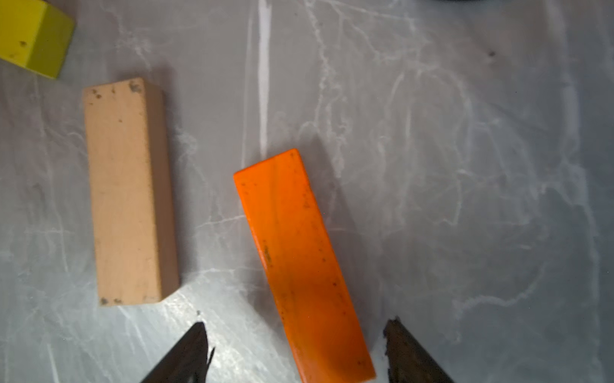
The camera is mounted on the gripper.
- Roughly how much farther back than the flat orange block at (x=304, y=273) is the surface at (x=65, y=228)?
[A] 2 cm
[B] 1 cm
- [A] 2 cm
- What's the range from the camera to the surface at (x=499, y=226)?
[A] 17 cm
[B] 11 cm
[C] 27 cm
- [B] 11 cm
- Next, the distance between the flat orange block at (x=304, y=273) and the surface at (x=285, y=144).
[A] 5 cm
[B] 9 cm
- [A] 5 cm
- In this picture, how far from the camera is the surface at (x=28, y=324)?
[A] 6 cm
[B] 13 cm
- [B] 13 cm
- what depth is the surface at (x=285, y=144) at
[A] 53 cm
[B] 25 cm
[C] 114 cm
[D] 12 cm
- [D] 12 cm
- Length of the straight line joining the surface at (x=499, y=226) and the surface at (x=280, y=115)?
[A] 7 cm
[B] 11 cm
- [B] 11 cm
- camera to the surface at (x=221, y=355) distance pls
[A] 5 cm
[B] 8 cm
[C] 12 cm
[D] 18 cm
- [C] 12 cm
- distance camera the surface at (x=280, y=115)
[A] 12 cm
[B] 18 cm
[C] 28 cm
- [A] 12 cm
